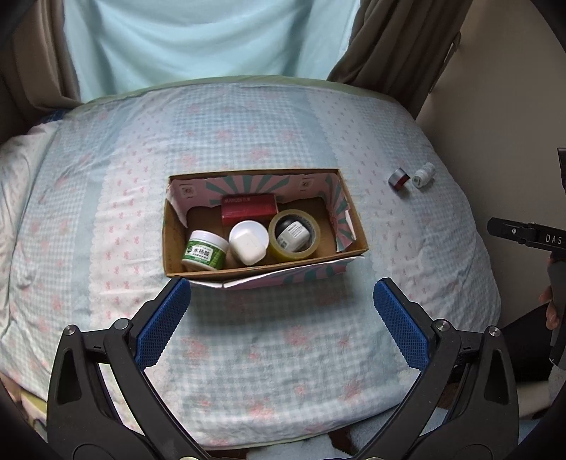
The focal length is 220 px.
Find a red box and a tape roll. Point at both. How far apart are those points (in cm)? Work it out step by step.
Red box: at (248, 209), depth ≈ 39.9 cm
Tape roll: at (294, 231), depth ≈ 38.1 cm
Gap across the image ≈ 9.1 cm
Depth gap = 39.9 - 38.1 = 1.8 cm
Distance = √(gap across the image² + depth gap²) = √(9.1² + 1.8²) = 9.3 cm
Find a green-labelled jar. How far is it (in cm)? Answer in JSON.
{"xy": [205, 250], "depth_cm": 31.9}
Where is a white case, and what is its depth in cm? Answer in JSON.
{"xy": [248, 242], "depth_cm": 34.9}
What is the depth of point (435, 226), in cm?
51.0
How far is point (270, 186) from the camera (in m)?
0.406
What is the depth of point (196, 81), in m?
0.620
